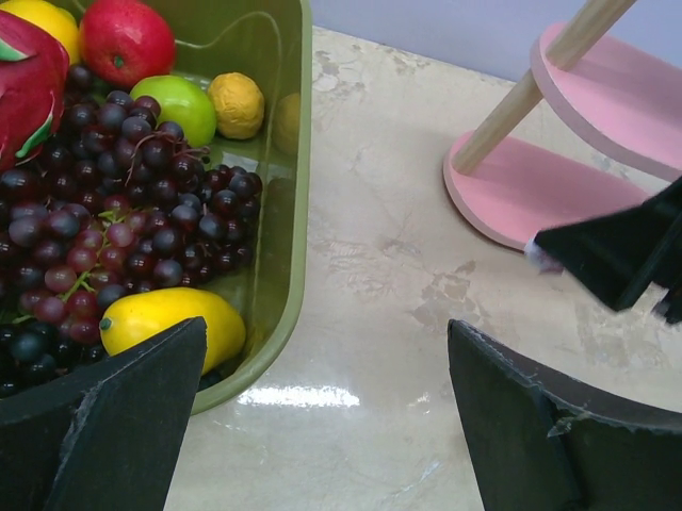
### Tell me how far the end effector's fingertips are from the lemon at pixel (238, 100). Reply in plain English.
Right now, the lemon at pixel (238, 100) is 12.3 inches from the gripper tips.

